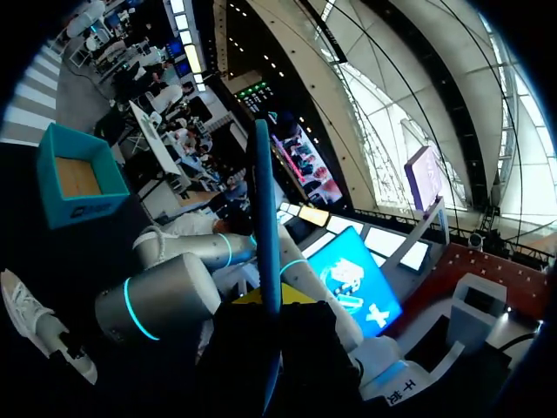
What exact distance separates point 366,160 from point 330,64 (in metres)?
3.48

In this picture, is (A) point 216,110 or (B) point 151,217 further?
(A) point 216,110

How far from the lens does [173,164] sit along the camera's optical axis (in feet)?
6.76

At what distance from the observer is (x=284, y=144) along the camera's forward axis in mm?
6102

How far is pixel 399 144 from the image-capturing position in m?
4.02

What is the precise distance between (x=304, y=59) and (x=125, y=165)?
220.83 inches

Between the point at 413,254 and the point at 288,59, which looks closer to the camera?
the point at 413,254

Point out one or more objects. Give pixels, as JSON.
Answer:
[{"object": "insole", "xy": [263, 210]}]

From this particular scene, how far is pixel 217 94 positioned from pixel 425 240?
7941 mm

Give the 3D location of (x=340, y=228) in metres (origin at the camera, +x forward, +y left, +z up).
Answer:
(4.963, -1.801, -0.425)

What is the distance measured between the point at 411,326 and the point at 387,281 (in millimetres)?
995

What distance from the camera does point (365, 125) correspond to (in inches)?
184.18

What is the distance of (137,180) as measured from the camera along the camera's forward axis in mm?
2099

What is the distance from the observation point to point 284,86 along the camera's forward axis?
17.911 ft

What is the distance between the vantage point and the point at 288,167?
624.7cm

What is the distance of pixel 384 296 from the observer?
1295 mm

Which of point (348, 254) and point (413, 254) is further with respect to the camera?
point (413, 254)

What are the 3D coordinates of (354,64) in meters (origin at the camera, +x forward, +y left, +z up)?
(3.677, -2.263, 4.317)
